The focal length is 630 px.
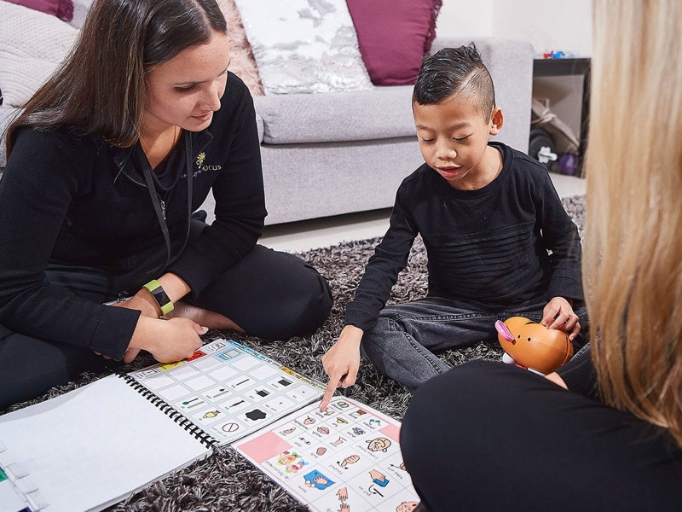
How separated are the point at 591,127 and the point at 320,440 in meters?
0.55

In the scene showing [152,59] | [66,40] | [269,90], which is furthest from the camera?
[269,90]

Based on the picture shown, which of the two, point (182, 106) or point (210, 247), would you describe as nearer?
point (182, 106)

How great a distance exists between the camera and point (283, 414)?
0.91 metres

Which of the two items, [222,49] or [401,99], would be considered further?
[401,99]

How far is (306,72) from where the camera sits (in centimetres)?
218

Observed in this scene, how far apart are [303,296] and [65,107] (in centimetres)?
53

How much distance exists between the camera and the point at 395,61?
2.35 metres

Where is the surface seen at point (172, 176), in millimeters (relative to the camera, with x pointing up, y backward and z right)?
(137, -1078, -289)

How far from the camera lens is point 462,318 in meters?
1.12

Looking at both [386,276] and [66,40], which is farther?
[66,40]

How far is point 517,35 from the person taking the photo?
3.21 m

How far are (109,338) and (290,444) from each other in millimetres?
339

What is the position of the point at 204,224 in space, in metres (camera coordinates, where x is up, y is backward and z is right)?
(0.07, -1.31, -0.28)

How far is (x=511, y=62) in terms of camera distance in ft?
7.36

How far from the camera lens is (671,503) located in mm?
455

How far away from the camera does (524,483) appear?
49 cm

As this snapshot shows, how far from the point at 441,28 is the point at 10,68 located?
2182 millimetres

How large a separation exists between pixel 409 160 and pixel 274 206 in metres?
0.53

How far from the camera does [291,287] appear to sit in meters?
1.22

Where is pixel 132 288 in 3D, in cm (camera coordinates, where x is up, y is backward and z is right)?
(-6, -118, -39)

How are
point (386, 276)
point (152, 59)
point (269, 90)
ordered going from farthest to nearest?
point (269, 90), point (386, 276), point (152, 59)

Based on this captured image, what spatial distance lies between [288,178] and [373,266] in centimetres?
92
